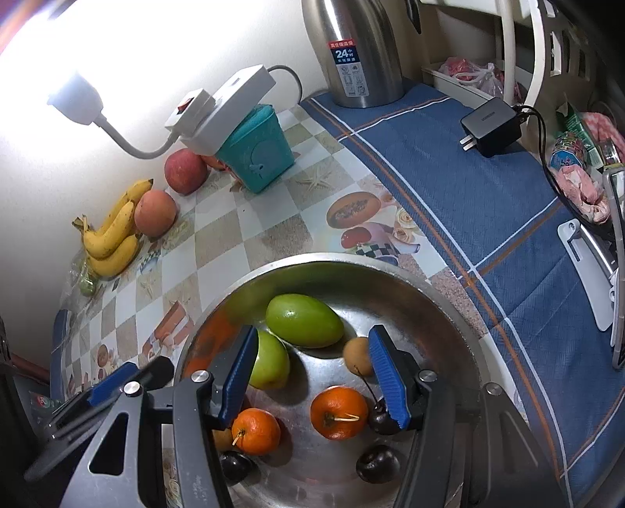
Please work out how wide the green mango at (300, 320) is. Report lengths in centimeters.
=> 3.4 centimeters
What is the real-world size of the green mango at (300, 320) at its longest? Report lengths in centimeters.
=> 5.6 centimeters
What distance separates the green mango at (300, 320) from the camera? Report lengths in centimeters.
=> 15.4 centimeters
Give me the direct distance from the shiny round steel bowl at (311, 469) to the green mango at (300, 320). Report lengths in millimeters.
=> 118 millimeters
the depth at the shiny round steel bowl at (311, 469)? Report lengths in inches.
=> 5.2 inches
